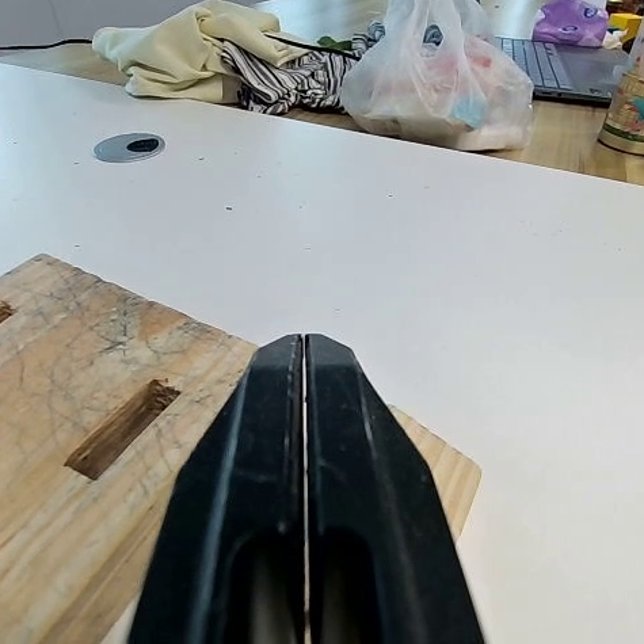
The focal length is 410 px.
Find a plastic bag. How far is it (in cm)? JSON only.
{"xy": [434, 84], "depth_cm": 38.0}
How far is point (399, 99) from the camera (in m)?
0.388
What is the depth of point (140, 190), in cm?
31.2
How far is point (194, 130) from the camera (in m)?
0.400
